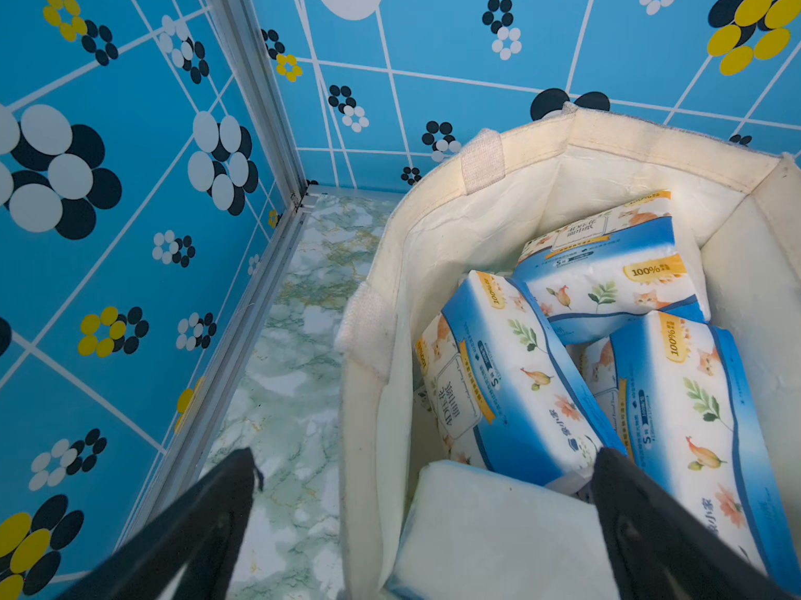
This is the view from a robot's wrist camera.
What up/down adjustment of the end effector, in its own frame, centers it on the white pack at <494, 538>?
The gripper should go 8.2 cm down.

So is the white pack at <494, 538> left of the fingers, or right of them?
For the white pack at <494, 538>, it's right.

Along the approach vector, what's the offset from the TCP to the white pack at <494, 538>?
2.5 cm ahead.

